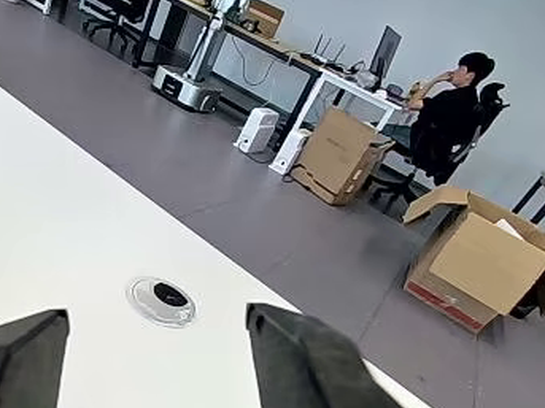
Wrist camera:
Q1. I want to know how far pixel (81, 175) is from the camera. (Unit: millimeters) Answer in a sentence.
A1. The estimated depth of pixel (81, 175) from the camera is 495 mm.

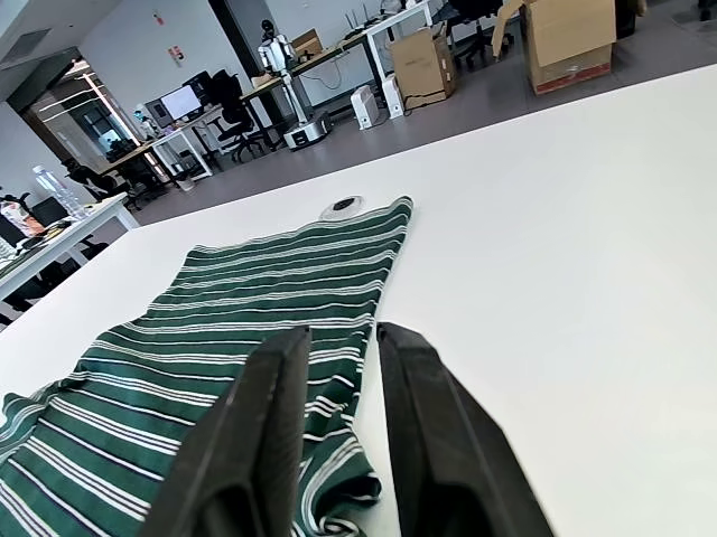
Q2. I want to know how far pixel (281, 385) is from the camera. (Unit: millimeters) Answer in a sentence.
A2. The estimated depth of pixel (281, 385) from the camera is 70 mm.

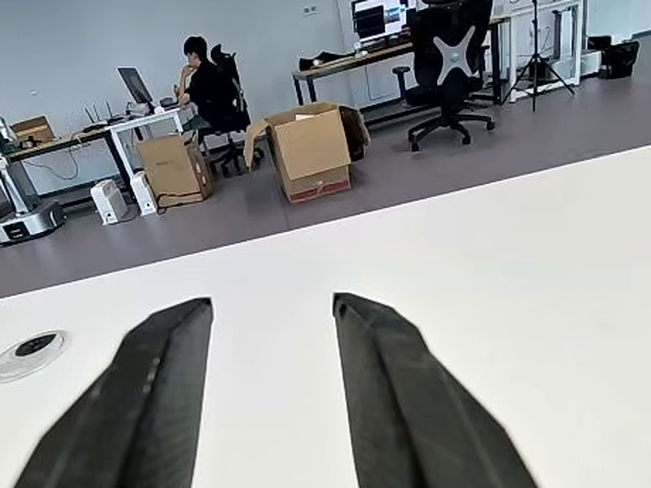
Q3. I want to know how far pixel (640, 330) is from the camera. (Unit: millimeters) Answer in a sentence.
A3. The estimated depth of pixel (640, 330) from the camera is 238 mm.

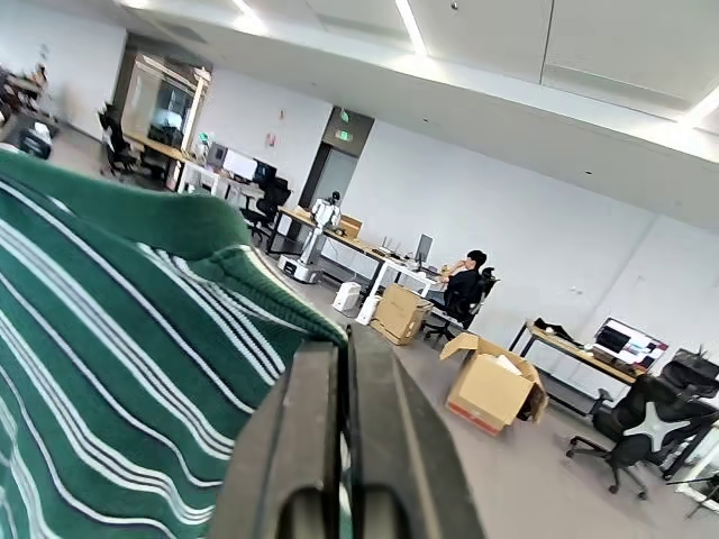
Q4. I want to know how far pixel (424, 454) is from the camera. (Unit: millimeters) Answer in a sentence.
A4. The estimated depth of pixel (424, 454) from the camera is 62 mm.

